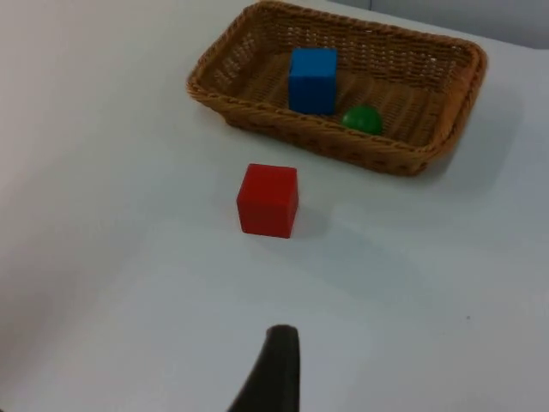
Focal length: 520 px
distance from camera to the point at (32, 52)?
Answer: roughly 0.744 m
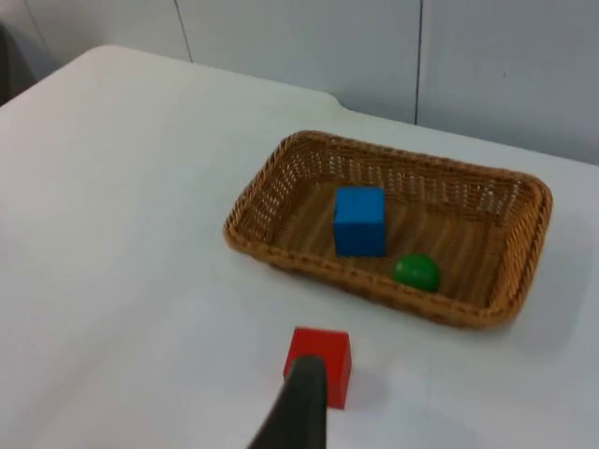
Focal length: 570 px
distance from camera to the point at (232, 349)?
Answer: roughly 0.545 m
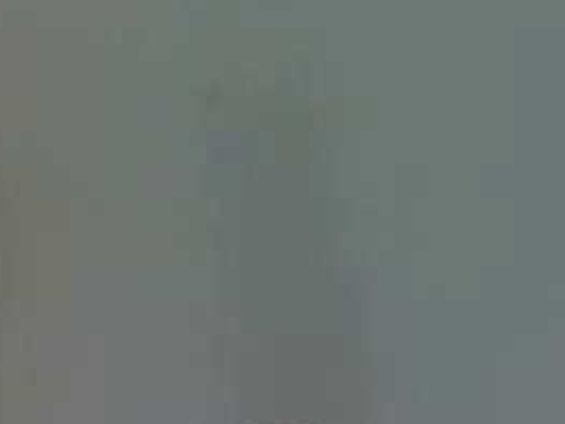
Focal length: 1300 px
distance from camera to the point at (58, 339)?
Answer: roughly 0.394 m
